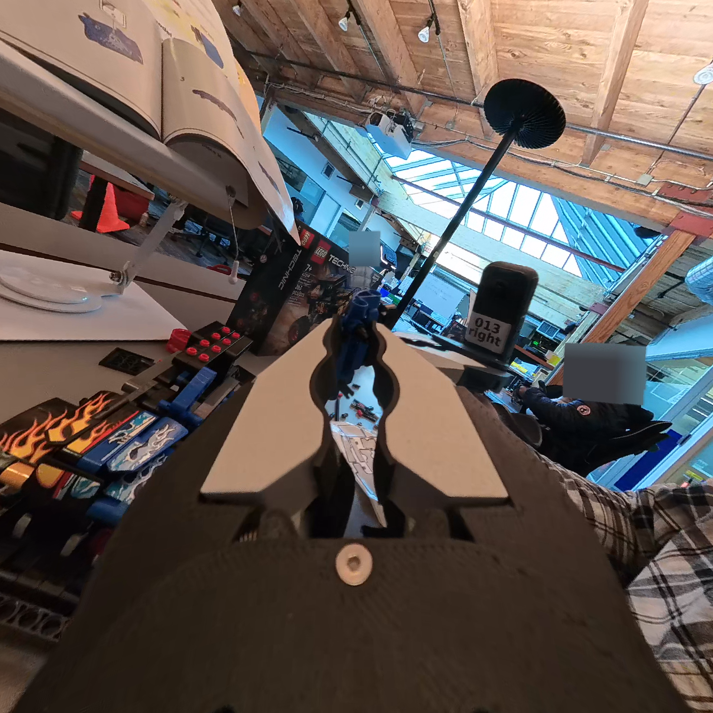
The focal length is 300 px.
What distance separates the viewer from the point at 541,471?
6.8cm

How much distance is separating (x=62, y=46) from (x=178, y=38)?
127 mm

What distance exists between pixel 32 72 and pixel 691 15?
3814mm

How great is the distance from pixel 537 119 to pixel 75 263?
186.2 centimetres

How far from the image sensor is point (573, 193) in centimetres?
357.2

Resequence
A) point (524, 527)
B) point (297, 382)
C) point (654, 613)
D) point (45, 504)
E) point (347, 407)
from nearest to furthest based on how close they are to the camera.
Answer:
1. point (524, 527)
2. point (297, 382)
3. point (45, 504)
4. point (654, 613)
5. point (347, 407)

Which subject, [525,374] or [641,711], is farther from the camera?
[525,374]

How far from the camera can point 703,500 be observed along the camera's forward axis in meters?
0.27

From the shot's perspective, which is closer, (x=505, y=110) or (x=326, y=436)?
(x=326, y=436)

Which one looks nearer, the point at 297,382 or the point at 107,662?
the point at 107,662

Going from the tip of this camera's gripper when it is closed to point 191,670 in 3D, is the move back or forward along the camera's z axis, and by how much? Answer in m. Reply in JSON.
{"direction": "back", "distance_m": 0.113}

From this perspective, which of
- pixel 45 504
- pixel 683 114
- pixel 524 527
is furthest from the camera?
pixel 683 114

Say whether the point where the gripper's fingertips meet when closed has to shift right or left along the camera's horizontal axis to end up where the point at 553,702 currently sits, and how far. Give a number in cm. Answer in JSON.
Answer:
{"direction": "right", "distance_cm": 2.4}

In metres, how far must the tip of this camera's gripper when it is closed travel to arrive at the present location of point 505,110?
1.91

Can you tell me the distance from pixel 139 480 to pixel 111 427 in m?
0.03

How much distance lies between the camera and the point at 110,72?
21.9cm

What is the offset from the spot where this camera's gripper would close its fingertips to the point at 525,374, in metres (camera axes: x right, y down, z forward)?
(1.929, 0.221, 3.268)

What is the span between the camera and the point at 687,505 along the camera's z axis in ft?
0.90

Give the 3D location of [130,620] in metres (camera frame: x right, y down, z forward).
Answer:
(-0.033, 0.038, 0.043)

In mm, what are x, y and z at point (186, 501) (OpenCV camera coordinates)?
(-35, 30, 62)

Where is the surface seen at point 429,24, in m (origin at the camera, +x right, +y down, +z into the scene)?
(0.757, -3.447, 3.104)

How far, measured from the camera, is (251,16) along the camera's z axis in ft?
15.32

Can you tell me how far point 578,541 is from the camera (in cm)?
5.6

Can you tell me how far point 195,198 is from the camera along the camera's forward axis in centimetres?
29.5

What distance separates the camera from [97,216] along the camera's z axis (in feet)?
5.15

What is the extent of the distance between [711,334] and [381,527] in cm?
606.0

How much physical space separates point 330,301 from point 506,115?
1.67 meters
